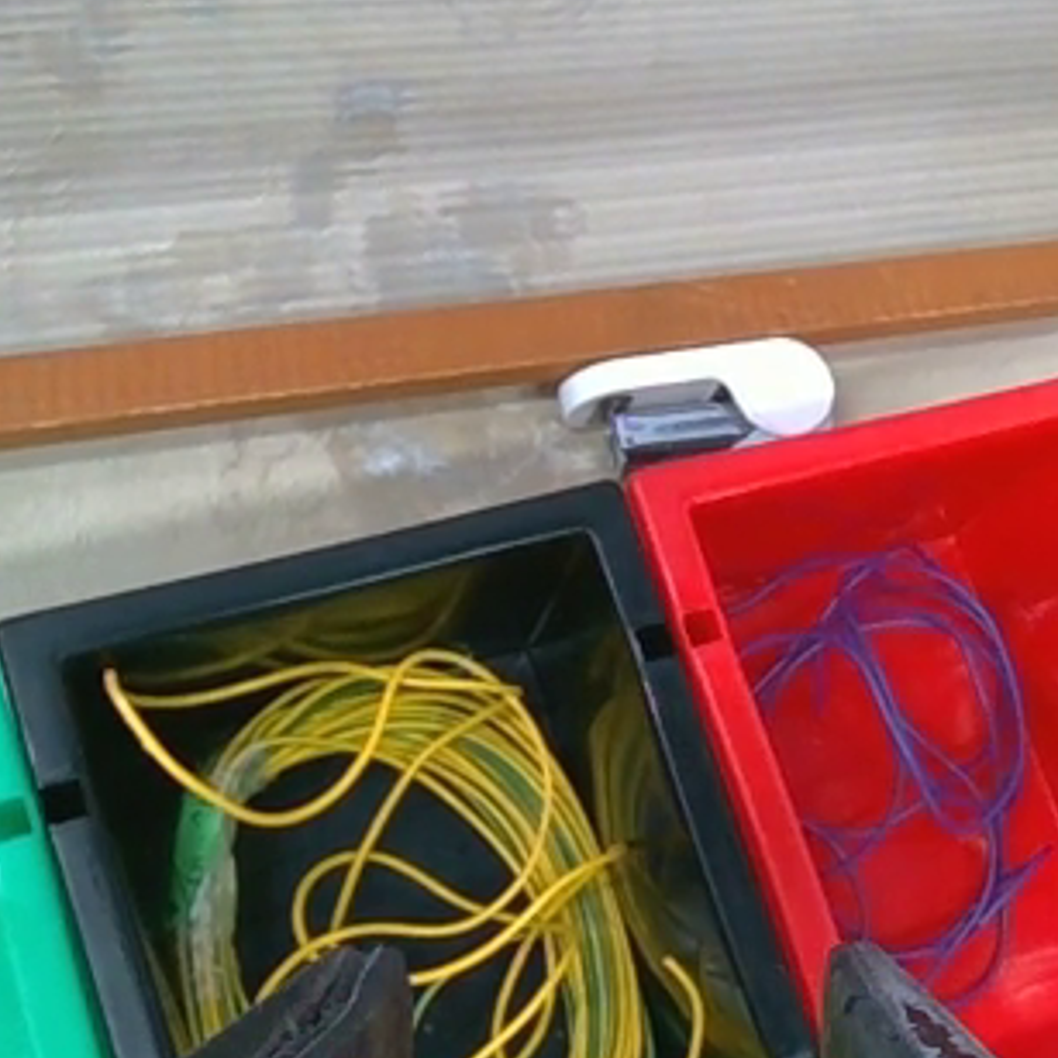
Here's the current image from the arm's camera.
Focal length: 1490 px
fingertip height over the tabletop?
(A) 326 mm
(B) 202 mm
B

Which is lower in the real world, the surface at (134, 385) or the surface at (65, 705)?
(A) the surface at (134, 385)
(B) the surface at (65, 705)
A

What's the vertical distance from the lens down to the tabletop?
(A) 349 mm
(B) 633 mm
A

